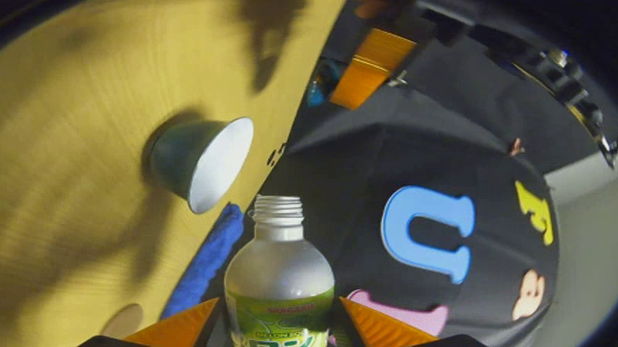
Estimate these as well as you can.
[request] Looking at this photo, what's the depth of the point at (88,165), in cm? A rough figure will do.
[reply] around 7cm
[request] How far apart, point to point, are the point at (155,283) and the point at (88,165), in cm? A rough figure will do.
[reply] around 20cm
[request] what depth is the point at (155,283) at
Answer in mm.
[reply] around 199mm
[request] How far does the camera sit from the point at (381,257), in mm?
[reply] around 559mm
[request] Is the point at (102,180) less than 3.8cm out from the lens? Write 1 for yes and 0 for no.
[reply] 0
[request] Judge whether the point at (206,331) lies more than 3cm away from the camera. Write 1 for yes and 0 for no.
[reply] 1
